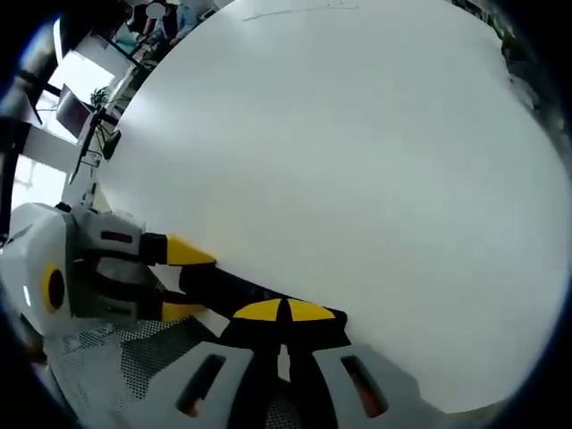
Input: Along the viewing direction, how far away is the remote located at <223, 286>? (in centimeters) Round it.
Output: 14 cm
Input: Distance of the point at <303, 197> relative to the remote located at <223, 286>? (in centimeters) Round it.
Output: 10 cm
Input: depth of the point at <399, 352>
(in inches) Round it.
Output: 4 in
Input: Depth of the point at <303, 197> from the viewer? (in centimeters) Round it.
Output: 14 cm
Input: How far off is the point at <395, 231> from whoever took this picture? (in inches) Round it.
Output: 5 in
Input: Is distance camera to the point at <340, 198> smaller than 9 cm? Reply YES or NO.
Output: NO
